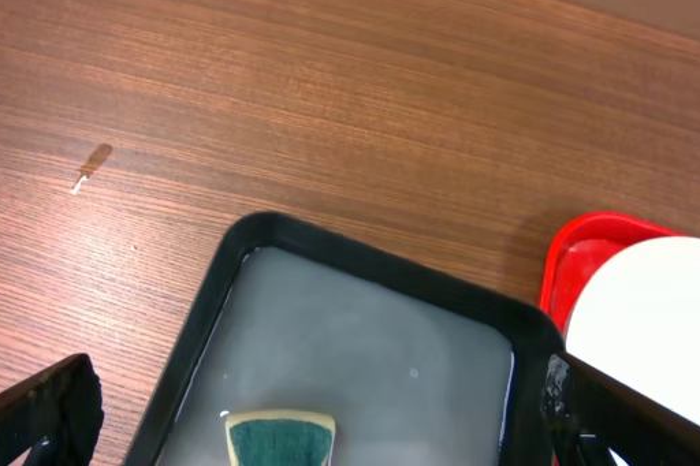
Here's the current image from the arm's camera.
**How far is it from the fingertips to the green sponge (cm)? Tell me briefly.**
The separation between the fingertips and the green sponge measures 13.6 centimetres.

**How far is it from the fingertips to the tray at [599, 233] (cm)? Tell me briefly.**
The separation between the fingertips and the tray at [599, 233] measures 26.9 centimetres.

